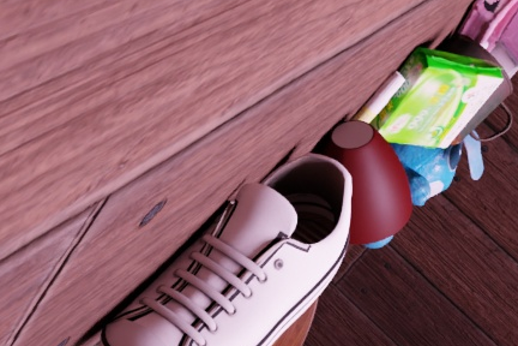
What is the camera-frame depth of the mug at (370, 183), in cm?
94.6
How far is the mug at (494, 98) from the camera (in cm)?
111.7
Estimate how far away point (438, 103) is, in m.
1.00
